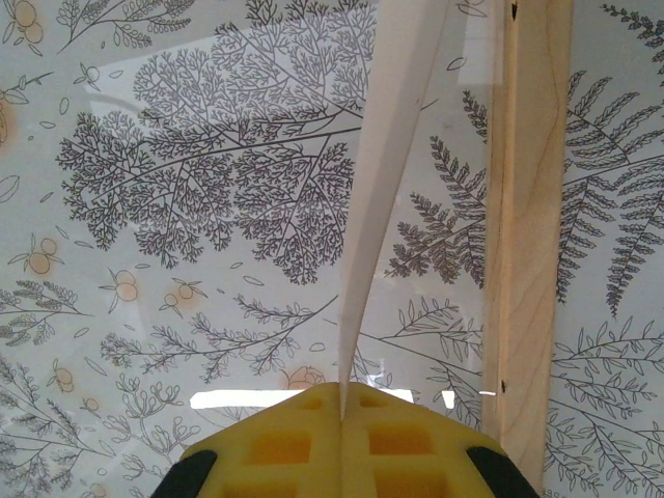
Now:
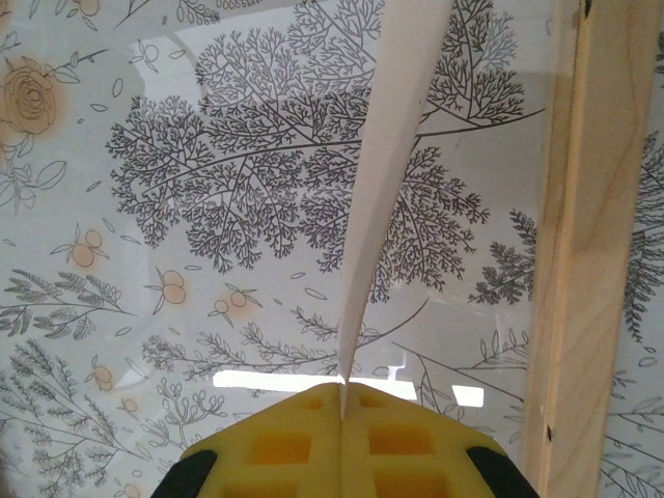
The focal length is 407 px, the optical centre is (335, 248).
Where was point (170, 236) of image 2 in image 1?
[120, 238]
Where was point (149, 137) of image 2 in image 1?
[96, 149]
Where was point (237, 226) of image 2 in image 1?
[179, 225]
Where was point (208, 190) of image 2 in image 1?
[151, 193]
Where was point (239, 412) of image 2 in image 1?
[193, 399]
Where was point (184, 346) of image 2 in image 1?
[139, 340]
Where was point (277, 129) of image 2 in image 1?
[208, 135]
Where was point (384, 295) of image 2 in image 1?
[312, 276]
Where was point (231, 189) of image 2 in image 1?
[172, 191]
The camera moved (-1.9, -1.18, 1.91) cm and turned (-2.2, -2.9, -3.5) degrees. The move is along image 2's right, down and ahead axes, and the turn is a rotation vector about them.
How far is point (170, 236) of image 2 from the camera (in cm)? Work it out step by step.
Same point in image 1: (120, 238)
Lens distortion: small
With the camera's turn undone = (120, 238) rotated by (2.2, 2.9, 3.5) degrees = (147, 211)
Disparity in y = 211 - 236 = -25 px
Pixels from centre = 211 - 248 = -37 px
Depth = (focal length * move down - pixels from centre * move ahead) / disparity = (407 * (-1.18) - (-37) * 1.91) / (-25) = (-480.26 - (-70.67)) / (-25) = -409.59 / (-25) = 16.4 cm
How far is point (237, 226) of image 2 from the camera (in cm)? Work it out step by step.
Same point in image 1: (179, 225)
Lens distortion: small
With the camera's turn undone = (179, 225) rotated by (2.2, 2.9, 3.5) degrees = (204, 201)
Disparity in x = 204 - 237 = -33 px
Pixels from centre = 204 - 335 = -131 px
Depth = (focal length * move right - pixels from centre * move ahead) / disparity = (407 * (-1.9) - (-131) * 1.91) / (-33) = (-773.3 - (-250.21)) / (-33) = -523.09 / (-33) = 15.9 cm
